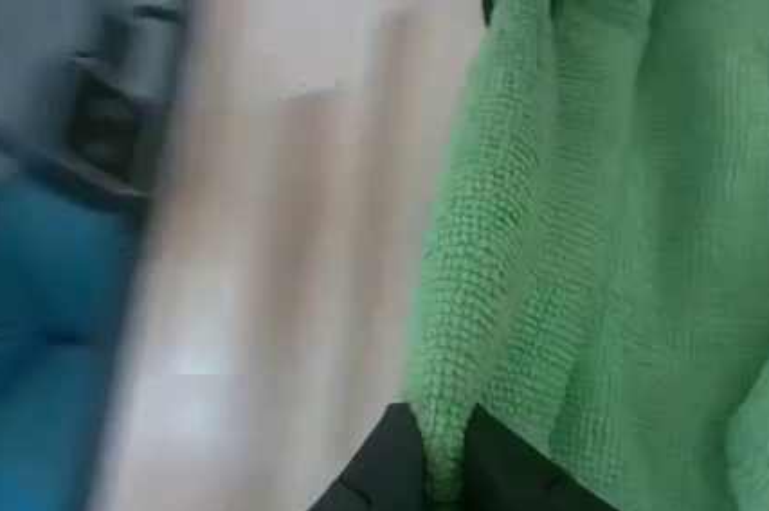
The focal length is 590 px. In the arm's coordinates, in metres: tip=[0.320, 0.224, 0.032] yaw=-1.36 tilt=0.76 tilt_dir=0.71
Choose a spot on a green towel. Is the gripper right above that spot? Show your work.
Green towel: pixel (447, 385)
Going straight down, the gripper lands at: (489, 447)
Error right in the image: about 0.008 m, after correcting for the viewing angle (in raw pixels, the point is left of the landing spot)
Error up in the image: about 0.005 m
Image right, in the arm's axes = (cos(yaw), sin(yaw)) = (cos(-1.36), sin(-1.36)) = (0.209, -0.978)
Image up, in the arm's axes = (-sin(yaw), cos(yaw)) = (0.978, 0.209)
Move = error right * image right + error up * image up = 0.008 * (0.209, -0.978) + 0.005 * (0.978, 0.209) = (0.007, -0.007) m
New position = tip + move = (0.320, 0.224) + (0.007, -0.007) = (0.327, 0.217) m
Distance to move = sqrt(0.007^2 + (-0.007)^2) = 0.010 m
Lined up (within 0.02 m)? 0.010 < 0.02, so yes
